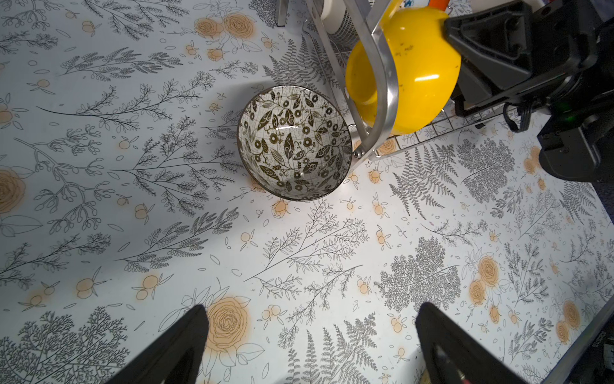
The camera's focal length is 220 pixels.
For alignment with the gripper, which side of the frame should the dark floral bowl at (x=293, y=132) be shifted toward?
Right
In this gripper-camera shot, is the yellow bowl at (x=427, y=60) positioned within 0.1 m of the fingertips, measured point to point? True or false?
False
To drag the dark floral bowl at (x=293, y=132) across to the yellow bowl at (x=427, y=60), does it go up or down in the image?
Up
